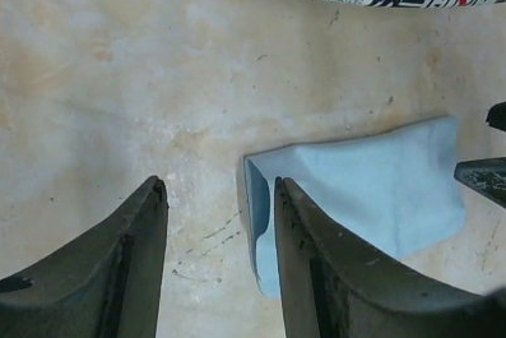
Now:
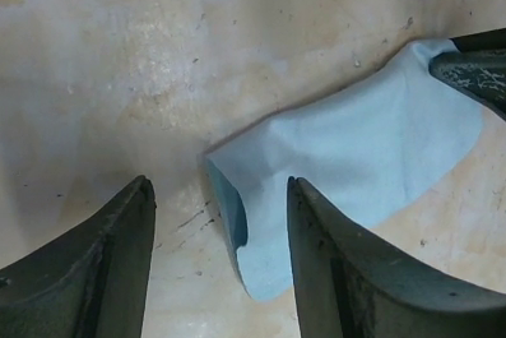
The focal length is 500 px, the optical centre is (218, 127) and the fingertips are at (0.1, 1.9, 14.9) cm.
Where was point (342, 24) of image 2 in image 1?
[335, 96]
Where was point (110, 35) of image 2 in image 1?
[166, 87]
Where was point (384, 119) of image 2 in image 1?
[380, 171]
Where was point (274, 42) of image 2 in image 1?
[283, 104]
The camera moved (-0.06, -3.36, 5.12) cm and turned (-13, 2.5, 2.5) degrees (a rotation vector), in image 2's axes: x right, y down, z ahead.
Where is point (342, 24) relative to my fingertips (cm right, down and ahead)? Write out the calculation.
Match in image 1: (335, 96)
Lens distortion: small
Corrected for the turn = (335, 96) rotated by (13, -2.5, -2.5) degrees = (312, -26)
Disparity in y = -26 - 24 = -50 px
Pixels from centre = -26 - 127 = -153 px
Depth = (focal length · move down - pixels from centre · move ahead) / disparity = (500 · (-3.36) - (-153) · 5.12) / (-50) = (-1680 - (-783.36)) / (-50) = -896.64 / (-50) = 17.9 cm
Right of the camera = (x - centre x) · depth / focal length = (342 - 218) · 17.9 / 500 = 4.4 cm
Down from the camera = (y - centre y) · depth / focal length = (24 - 127) · 17.9 / 500 = -3.7 cm
Offset = (right, down, depth) - fingertips = (4.4, -3.7, 17.9) - (0.1, 1.9, 14.9) = (4.3, -5.6, 3.0) cm
Would closing now pinch that exact spot? no
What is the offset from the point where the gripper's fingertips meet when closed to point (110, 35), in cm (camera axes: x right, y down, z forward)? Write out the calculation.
Match in image 1: (166, 87)
Lens distortion: small
Corrected for the turn = (166, 87) rotated by (13, -2.5, -2.5) degrees = (137, -29)
Disparity in y = -29 - 35 = -64 px
Pixels from centre = -29 - 127 = -156 px
Depth = (focal length · move down - pixels from centre · move ahead) / disparity = (500 · (-3.36) - (-156) · 5.12) / (-64) = (-1680 - (-798.72)) / (-64) = -881.28 / (-64) = 13.8 cm
Right of the camera = (x - centre x) · depth / focal length = (110 - 218) · 13.8 / 500 = -3.0 cm
Down from the camera = (y - centre y) · depth / focal length = (35 - 127) · 13.8 / 500 = -2.5 cm
Offset = (right, down, depth) - fingertips = (-3.0, -2.5, 13.8) - (0.1, 1.9, 14.9) = (-3.1, -4.4, -1.1) cm
Would closing now pinch that exact spot? no
